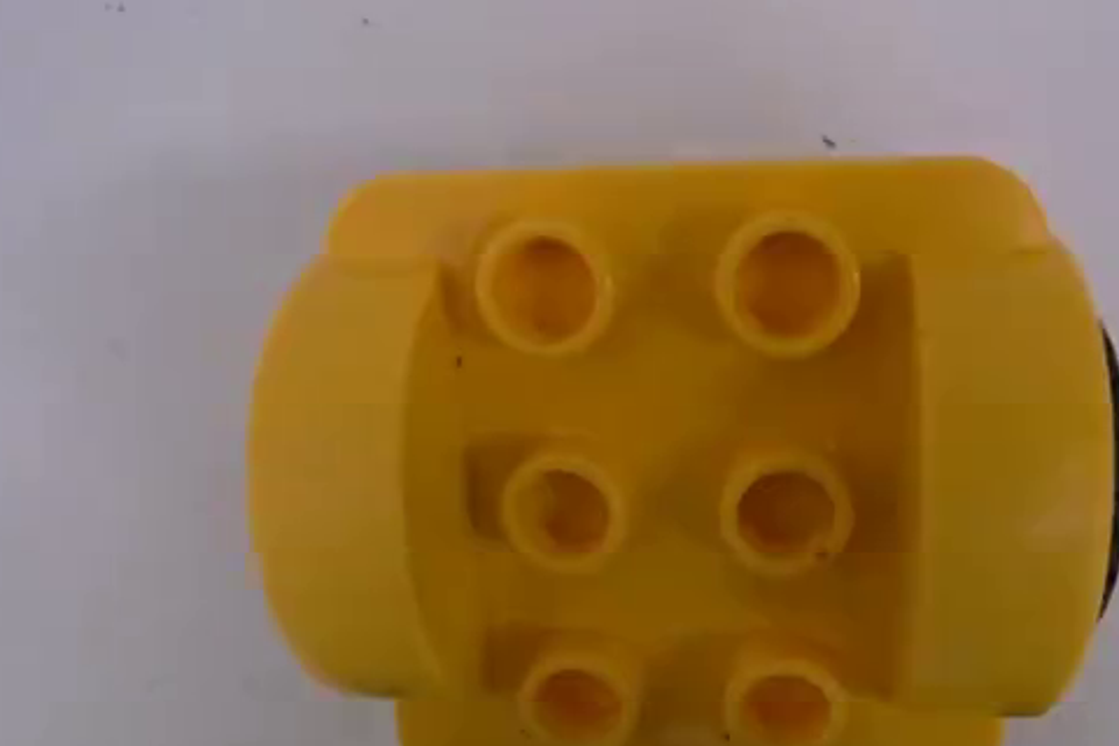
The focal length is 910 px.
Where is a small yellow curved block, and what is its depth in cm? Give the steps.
Pixel: (691, 483)
Edges: (269, 597), (1099, 597)
Size in pixels = 1099 - 269 = 830 px
True size ≈ 5.5 cm
Distance = focal length * true size / size in pixels = 910 * 5.5 / 830 = 6.0 cm
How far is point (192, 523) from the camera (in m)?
0.114
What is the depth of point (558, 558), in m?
0.065
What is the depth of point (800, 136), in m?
0.099
